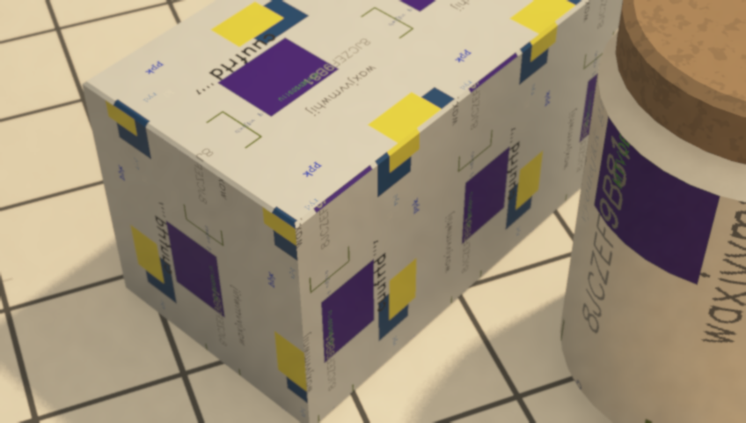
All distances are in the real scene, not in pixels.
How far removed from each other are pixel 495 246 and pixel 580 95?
0.150ft

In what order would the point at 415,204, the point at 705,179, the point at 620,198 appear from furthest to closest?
the point at 415,204 → the point at 620,198 → the point at 705,179

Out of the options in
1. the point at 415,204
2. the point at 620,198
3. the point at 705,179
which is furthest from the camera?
the point at 415,204

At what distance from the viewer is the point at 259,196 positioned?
278 mm

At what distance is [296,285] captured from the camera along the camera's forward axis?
286mm

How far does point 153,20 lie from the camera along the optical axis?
437 millimetres

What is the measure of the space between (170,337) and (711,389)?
138 millimetres

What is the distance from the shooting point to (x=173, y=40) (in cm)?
31.4

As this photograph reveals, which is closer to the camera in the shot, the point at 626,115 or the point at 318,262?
the point at 626,115

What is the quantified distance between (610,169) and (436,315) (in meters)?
0.088

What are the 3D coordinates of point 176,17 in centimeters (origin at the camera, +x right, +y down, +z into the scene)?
(-6.5, -6.4, 43.9)

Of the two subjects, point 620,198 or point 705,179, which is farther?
point 620,198

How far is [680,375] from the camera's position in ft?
0.961

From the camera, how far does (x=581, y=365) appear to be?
0.319m

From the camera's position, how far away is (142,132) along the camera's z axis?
0.972 feet

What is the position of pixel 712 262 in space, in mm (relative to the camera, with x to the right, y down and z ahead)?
(68, 10, 266)

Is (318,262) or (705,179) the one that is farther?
(318,262)

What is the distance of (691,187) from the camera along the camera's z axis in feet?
0.838

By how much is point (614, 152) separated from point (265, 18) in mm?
96

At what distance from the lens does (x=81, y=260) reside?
0.364m

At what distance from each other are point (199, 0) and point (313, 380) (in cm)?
17.8

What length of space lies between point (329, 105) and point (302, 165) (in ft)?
0.066

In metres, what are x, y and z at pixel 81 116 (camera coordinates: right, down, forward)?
(-0.089, -0.029, 0.405)
